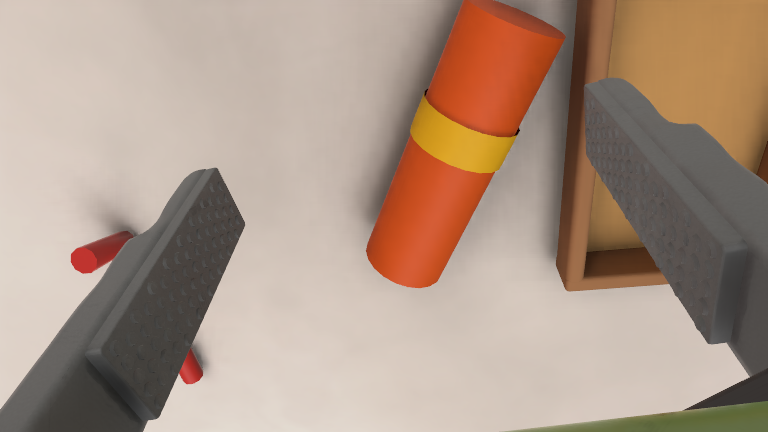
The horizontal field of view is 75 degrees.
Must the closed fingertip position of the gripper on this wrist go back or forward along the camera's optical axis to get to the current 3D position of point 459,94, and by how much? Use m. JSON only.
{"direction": "forward", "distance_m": 0.021}

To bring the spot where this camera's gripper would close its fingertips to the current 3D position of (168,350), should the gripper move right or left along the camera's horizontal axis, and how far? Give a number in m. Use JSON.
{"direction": "left", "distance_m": 0.051}

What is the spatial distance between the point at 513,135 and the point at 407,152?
0.039m

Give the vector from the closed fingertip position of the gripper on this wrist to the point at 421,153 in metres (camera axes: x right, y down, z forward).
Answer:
(0.010, -0.007, 0.037)

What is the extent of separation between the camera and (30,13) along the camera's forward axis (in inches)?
7.36

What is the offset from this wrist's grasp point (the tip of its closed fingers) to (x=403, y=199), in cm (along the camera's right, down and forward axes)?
(0.4, 0.9, 4.8)

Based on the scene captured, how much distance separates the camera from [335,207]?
232 millimetres

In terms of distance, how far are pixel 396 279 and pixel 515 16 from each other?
10.9 cm

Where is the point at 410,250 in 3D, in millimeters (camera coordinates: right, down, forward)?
(11, 14, 200)

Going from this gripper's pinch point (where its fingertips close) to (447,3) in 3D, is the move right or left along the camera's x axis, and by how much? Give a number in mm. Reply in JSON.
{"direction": "right", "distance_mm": 19}

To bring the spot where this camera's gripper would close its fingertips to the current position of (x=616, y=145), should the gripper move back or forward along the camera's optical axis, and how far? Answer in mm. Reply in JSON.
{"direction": "back", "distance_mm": 33}

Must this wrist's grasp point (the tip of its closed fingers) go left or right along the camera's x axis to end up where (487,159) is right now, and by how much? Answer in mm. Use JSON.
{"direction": "right", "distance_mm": 33}

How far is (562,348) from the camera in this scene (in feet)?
0.922

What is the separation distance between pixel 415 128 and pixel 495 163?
1.25 inches

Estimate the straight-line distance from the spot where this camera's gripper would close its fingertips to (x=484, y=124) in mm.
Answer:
40

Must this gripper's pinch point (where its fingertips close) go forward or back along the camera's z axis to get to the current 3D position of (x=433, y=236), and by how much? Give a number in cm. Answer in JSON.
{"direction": "forward", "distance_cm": 5.0}

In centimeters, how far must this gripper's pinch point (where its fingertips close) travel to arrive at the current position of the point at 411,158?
4.3

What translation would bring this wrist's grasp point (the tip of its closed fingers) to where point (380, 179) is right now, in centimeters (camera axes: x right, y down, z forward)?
(-0.6, 0.0, 7.7)

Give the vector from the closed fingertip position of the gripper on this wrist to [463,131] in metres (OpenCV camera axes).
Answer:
(0.023, -0.013, 0.024)

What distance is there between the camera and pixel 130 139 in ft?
0.707
